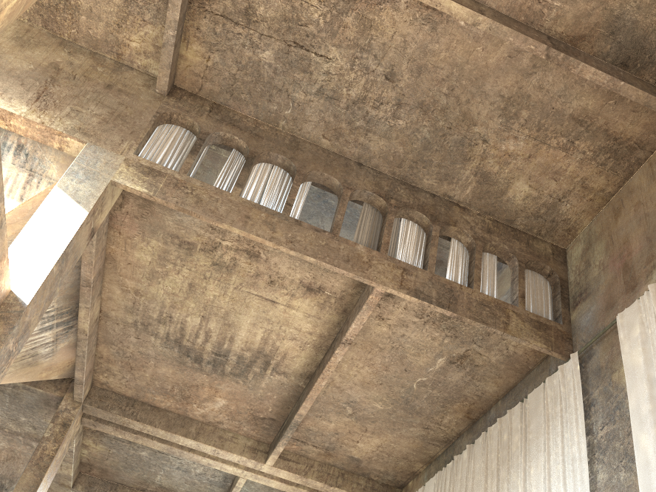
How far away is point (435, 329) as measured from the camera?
11746mm

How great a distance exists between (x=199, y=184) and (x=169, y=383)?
6.06 meters

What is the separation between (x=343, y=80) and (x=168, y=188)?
3.47 meters

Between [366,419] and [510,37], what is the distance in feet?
27.4

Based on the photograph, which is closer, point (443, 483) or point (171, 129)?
point (171, 129)

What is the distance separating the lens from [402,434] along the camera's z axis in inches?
566

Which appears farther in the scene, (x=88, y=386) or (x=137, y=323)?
(x=88, y=386)

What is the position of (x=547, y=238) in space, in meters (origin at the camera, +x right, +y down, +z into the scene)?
(4.27, -0.13, 12.66)

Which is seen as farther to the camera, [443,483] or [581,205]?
[443,483]

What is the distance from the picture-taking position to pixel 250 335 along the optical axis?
12896mm

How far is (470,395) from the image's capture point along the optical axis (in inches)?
507

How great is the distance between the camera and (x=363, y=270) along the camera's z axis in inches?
413

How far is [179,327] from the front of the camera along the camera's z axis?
13175mm

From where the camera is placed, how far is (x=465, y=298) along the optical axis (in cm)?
1085

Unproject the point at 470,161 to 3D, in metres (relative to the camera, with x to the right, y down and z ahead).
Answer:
(2.57, -1.50, 11.84)

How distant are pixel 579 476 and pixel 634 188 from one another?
200 inches

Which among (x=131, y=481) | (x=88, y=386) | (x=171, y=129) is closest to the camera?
(x=171, y=129)

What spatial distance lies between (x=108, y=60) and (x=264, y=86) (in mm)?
2755

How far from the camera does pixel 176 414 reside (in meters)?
15.6

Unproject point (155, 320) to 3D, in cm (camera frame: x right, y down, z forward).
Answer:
(-350, 151, 1316)

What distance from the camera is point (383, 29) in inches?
416

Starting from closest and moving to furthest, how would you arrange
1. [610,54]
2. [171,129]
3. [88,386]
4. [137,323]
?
[610,54] < [171,129] < [137,323] < [88,386]

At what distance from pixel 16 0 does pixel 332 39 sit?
17.9 feet
